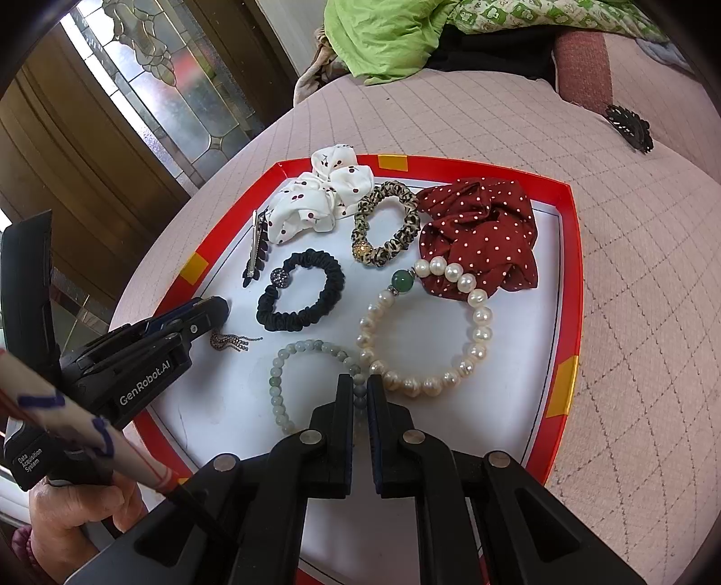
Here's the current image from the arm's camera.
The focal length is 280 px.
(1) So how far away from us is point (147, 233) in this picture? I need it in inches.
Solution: 23.8 in.
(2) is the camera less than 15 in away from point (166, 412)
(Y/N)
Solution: Y.
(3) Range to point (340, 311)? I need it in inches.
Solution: 6.2 in.
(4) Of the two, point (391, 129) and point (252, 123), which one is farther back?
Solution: Point (252, 123).
